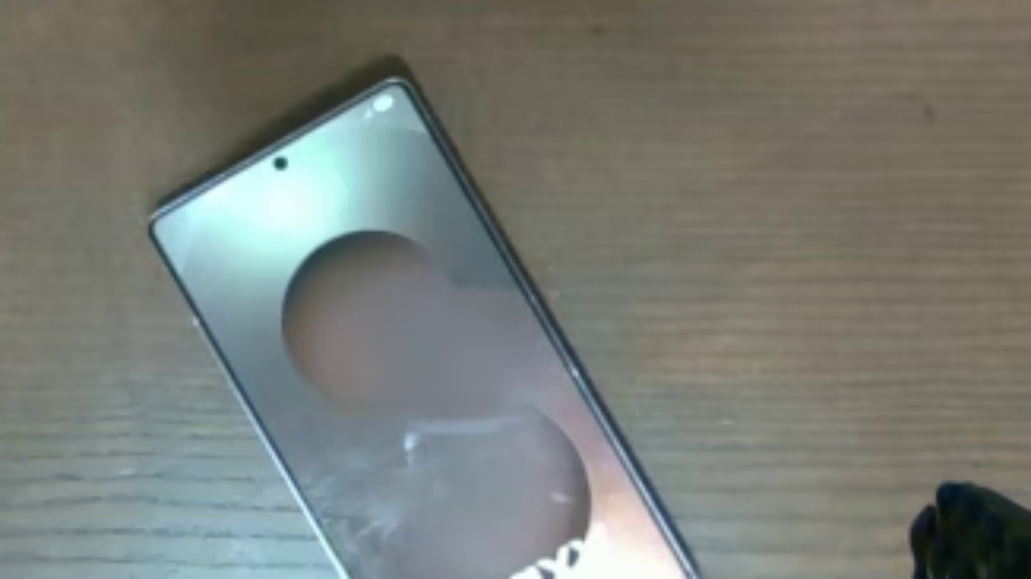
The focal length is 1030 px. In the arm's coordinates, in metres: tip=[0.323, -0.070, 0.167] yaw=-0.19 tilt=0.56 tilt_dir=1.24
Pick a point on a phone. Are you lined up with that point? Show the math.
Phone: at (393, 352)
Spot straight below the gripper: (377, 374)
Offset right in the image ≈ 0.004 m
Offset up in the image ≈ 0.006 m
Image right, in the arm's axes = (cos(yaw), sin(yaw)) = (cos(-0.19), sin(-0.19)) = (0.982, -0.189)
Image up, in the arm's axes = (-sin(yaw), cos(yaw)) = (0.189, 0.982)
Move = offset right × image right + offset up × image up = 0.004 × (0.982, -0.189) + 0.006 × (0.189, 0.982) = (0.005, 0.005) m
Goal = tip + move = (0.323, -0.070) + (0.005, 0.005) = (0.328, -0.065) m
Distance to move = √(0.005² + 0.005²) = 0.007 m
Lined up (within 0.02 m)? 0.007 < 0.02, so yes
